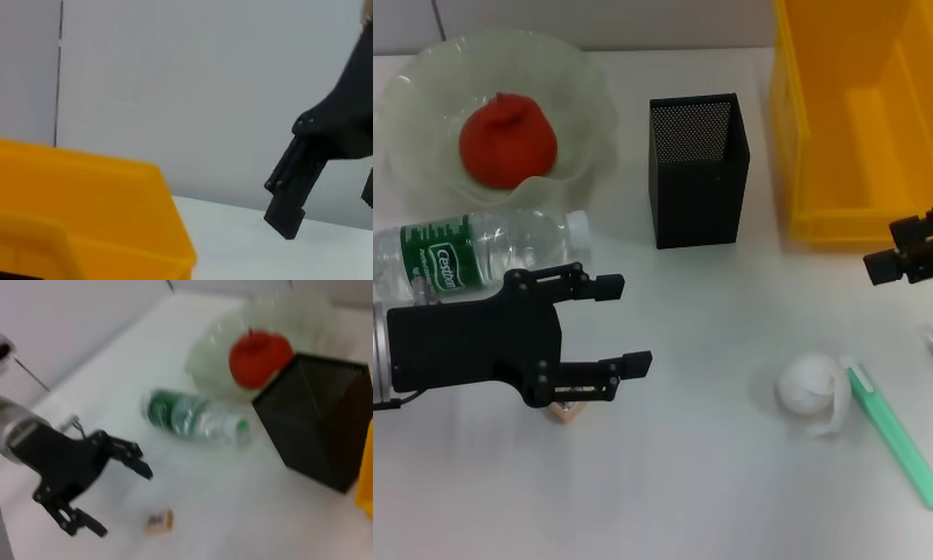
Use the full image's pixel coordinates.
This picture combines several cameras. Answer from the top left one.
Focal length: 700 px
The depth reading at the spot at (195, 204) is 80 centimeters.
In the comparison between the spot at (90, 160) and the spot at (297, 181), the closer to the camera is the spot at (297, 181).
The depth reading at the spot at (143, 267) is 47 centimeters.
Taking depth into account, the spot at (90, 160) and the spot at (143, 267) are 8 centimeters apart.
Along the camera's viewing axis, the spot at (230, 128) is 83 centimeters out.
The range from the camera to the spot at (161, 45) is 84 centimeters.
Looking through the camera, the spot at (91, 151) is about 88 centimeters away.
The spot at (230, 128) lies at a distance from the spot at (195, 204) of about 10 centimeters.
